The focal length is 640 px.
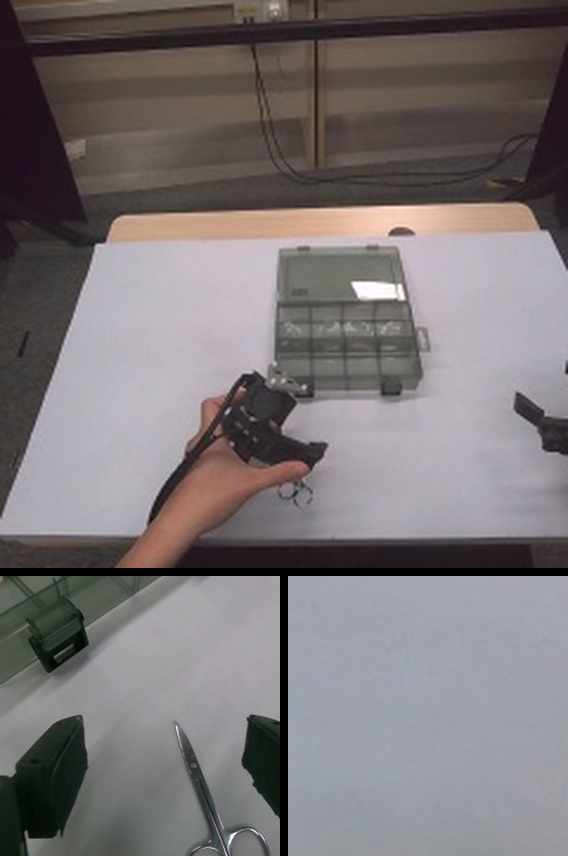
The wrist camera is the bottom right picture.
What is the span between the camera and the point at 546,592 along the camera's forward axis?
0.303 metres

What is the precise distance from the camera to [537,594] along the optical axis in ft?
0.986

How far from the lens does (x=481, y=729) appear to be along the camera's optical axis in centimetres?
22.9

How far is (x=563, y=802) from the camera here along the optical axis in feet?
0.689

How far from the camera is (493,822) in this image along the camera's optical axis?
200 millimetres

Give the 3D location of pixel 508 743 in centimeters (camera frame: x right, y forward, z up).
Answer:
(2.4, 22.6, -0.9)

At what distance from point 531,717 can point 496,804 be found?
0.145ft

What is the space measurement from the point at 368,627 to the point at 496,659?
52 mm

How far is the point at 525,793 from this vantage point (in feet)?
0.690

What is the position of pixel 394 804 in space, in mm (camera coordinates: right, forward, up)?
(-11, 199, -27)

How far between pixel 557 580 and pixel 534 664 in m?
0.070

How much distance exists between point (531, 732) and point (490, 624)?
65mm

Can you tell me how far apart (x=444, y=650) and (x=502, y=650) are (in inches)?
0.88

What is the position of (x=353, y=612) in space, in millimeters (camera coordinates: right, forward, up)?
(-32, 275, 44)

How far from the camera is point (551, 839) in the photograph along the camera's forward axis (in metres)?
0.199

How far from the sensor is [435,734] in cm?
22.4

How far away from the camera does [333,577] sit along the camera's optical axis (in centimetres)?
29.6
